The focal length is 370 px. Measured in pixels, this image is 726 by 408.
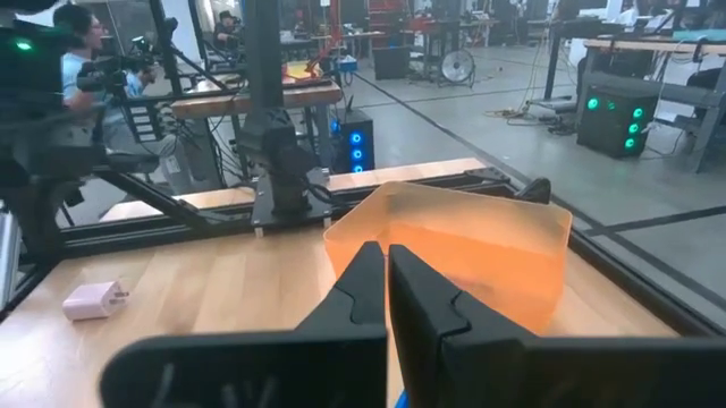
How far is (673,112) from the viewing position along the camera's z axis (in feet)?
9.508

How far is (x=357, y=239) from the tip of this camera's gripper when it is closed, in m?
0.391

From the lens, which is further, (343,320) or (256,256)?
(256,256)

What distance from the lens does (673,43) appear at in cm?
253.6

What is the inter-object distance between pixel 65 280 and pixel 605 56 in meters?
3.965

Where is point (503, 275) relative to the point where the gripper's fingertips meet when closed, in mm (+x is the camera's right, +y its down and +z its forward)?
(162, 70, 341)

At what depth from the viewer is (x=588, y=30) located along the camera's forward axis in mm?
3385

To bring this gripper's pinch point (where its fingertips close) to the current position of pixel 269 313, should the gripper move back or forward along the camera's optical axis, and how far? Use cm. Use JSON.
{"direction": "forward", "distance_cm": 30.9}

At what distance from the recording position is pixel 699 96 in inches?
98.42

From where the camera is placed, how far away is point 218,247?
551 mm

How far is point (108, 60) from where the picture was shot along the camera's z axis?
165.1 cm

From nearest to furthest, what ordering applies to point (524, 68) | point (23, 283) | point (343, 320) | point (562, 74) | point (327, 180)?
point (343, 320) < point (23, 283) < point (327, 180) < point (562, 74) < point (524, 68)

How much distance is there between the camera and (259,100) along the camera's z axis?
513 millimetres

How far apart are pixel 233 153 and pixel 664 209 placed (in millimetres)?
2560

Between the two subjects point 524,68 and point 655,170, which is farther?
point 524,68

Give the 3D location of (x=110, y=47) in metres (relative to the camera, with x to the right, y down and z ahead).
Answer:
(-1.210, -0.754, 1.771)

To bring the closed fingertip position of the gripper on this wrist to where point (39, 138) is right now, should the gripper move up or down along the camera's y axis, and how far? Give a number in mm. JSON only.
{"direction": "up", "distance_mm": 76}

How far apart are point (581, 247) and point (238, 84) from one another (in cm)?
174.6

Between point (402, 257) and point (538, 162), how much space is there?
315.4 cm

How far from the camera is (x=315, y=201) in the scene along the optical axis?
2.015 ft

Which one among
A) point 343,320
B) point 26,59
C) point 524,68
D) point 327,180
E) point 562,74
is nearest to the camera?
point 343,320

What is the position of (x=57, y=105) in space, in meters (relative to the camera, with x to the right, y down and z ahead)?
(-0.287, -0.092, 0.346)

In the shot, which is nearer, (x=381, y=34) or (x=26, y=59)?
(x=26, y=59)

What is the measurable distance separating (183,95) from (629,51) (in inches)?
136.13

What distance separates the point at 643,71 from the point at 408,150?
80.74 inches

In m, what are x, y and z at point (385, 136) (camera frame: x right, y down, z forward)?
(0.239, -0.680, 3.780)

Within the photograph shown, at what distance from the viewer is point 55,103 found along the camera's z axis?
13.59 inches
